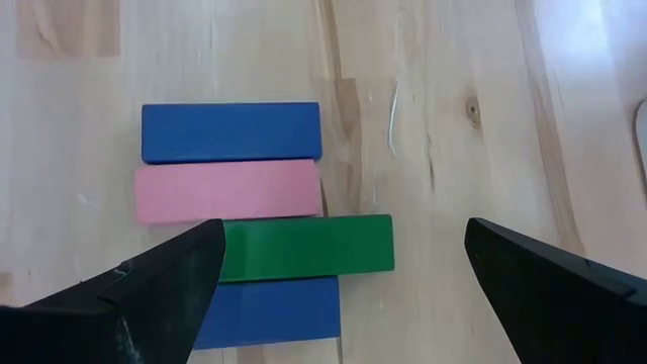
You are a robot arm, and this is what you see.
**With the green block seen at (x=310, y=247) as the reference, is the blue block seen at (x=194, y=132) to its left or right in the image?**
Left

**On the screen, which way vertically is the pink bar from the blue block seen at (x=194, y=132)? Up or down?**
Down

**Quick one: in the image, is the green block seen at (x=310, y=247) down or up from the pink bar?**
Down

